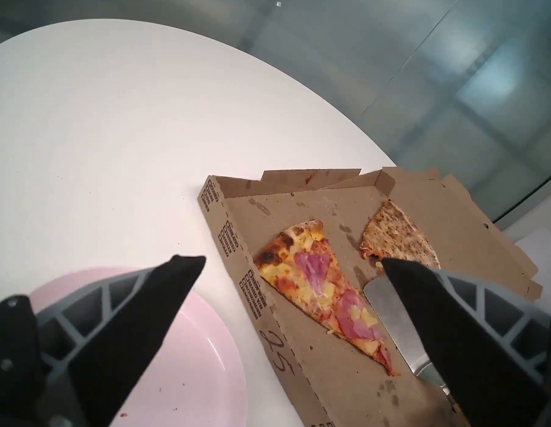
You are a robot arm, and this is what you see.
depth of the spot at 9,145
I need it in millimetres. 261
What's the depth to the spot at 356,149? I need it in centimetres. 71
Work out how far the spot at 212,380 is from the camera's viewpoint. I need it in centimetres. 24
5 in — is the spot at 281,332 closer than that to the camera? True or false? false
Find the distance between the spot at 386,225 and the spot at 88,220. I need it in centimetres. 45
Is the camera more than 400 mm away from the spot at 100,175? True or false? false
